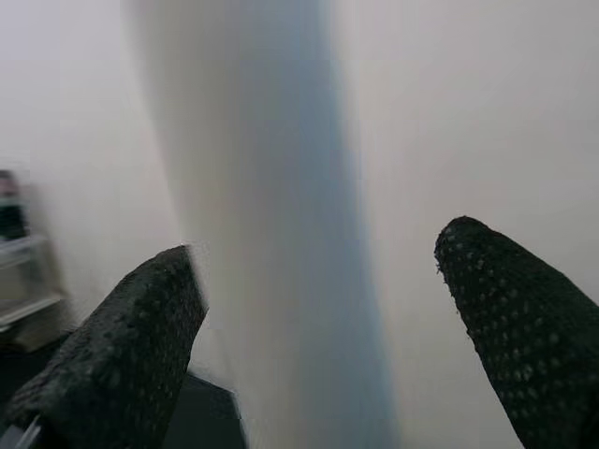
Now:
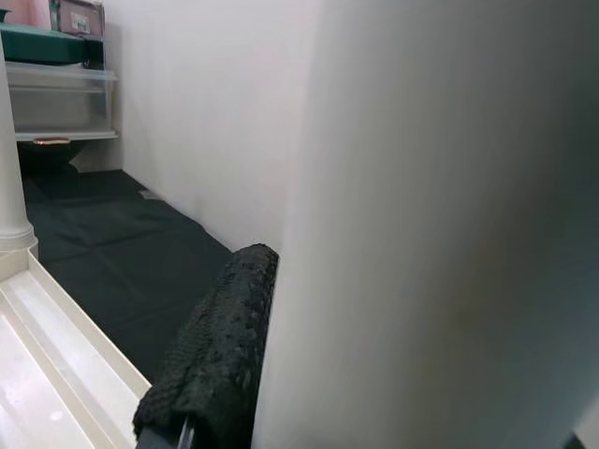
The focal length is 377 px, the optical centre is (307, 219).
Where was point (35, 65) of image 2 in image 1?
out of view
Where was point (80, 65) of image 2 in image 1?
[2, 238]
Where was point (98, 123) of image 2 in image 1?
[38, 291]
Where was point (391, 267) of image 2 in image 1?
out of view
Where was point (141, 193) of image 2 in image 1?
hidden
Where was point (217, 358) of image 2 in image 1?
on the gripper
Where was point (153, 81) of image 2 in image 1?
[87, 232]
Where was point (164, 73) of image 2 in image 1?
[95, 221]
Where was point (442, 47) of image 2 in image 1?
out of view
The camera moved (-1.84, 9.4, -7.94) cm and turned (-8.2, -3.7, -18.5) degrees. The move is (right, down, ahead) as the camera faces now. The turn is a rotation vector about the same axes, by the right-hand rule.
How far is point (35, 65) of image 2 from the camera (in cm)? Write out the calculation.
In image 1: out of view, so can't triangulate
Depth by eye: about 81.0 cm
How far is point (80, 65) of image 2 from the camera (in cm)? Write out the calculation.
In image 1: (2, 238)
Lens distortion: too large to triangulate
Depth by eye: about 86.9 cm
